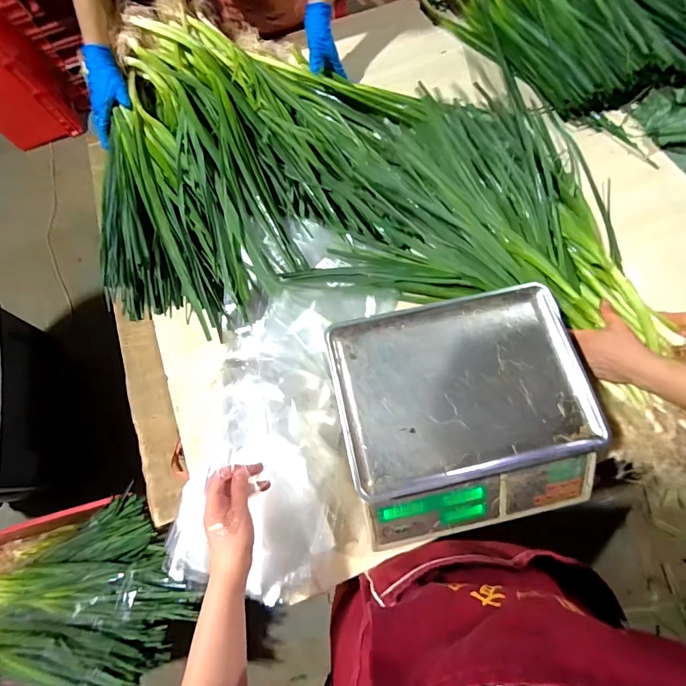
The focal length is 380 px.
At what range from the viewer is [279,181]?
0.706 meters

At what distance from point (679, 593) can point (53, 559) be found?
6.044ft

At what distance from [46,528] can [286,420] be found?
105.1 centimetres

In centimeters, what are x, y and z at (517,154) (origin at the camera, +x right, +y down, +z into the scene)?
(30.5, -33.0, 67.2)

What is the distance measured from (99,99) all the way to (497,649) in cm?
108.8

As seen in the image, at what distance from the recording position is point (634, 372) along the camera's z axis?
1.751 ft

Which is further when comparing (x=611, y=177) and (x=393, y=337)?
(x=611, y=177)

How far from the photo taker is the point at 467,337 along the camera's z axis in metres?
0.552

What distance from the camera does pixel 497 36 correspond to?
2.896ft

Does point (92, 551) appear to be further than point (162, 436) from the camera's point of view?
Yes

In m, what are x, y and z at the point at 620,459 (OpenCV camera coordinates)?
(0.439, 0.184, 0.606)

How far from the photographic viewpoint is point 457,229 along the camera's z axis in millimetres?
687

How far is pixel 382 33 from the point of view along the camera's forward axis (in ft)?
3.302

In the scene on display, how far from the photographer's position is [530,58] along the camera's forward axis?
841 mm

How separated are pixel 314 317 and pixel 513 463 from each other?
1.252 feet

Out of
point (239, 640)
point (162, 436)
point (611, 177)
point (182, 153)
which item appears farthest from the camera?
point (611, 177)

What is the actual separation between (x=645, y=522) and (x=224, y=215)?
1.620m

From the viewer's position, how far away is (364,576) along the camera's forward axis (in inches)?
20.91

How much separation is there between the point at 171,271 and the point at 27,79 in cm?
179.4

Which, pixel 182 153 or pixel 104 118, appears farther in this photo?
pixel 104 118

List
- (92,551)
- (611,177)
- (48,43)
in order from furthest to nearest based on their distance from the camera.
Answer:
(48,43) → (92,551) → (611,177)

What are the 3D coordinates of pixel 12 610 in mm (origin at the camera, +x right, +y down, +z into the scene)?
(-800, 647, 929)

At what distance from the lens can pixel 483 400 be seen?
526mm
